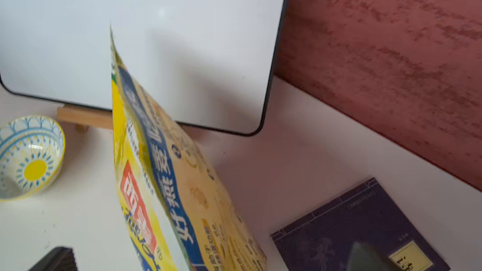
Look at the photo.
Seen in this image, does the dark blue book lie right or left of the gripper? right
I need the wooden stand at (86, 117) lined up with the gripper without moving the gripper. Should I move it left or right, as it appears in the image? right
Up or down in the image: which way must the wooden stand at (86, 117) move to reach the dark blue book? down
Assess: does a 58 centimeters forward motion of the gripper take the fingertips past the dark blue book? Yes or no? yes
